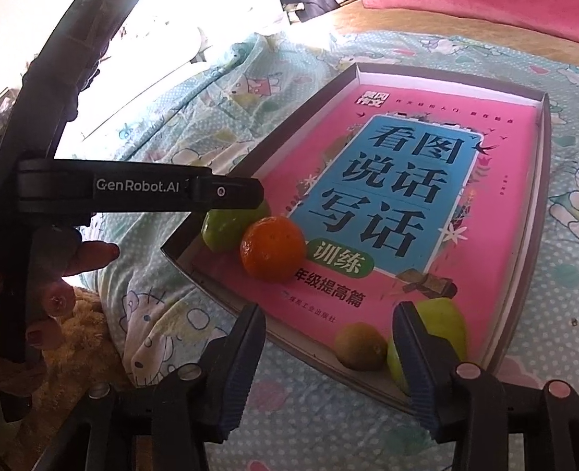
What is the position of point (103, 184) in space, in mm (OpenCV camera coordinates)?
(-68, -18, 101)

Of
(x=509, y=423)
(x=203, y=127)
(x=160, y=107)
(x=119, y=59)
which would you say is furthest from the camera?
(x=119, y=59)

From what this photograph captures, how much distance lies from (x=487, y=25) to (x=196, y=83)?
58.1 cm

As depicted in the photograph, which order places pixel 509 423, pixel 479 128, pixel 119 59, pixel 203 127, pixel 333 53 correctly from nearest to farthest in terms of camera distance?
pixel 509 423 → pixel 479 128 → pixel 203 127 → pixel 333 53 → pixel 119 59

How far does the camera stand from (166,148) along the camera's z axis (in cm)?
41.5

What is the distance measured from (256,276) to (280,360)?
54 millimetres

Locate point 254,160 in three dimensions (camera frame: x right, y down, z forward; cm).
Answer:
(-3.1, -6.5, 27.4)

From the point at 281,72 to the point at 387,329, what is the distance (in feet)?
1.38

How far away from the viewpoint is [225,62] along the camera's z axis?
22.15 inches

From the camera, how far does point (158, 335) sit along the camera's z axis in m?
0.22

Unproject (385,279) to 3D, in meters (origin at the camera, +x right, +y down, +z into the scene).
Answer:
(0.057, 0.027, 0.186)

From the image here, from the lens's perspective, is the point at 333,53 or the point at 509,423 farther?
the point at 333,53

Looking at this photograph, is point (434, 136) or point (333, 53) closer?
point (434, 136)

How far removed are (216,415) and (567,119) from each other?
0.39 meters

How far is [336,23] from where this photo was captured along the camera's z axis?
2.033 ft

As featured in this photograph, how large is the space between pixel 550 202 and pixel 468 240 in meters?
0.09

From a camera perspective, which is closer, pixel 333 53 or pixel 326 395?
pixel 326 395

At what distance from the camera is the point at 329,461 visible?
0.443 ft

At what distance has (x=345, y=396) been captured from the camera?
0.513 feet

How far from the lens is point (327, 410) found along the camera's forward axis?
0.15 meters

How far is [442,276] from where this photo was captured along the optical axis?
0.18m

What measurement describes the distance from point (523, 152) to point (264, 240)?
223 millimetres

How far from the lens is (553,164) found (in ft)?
0.66
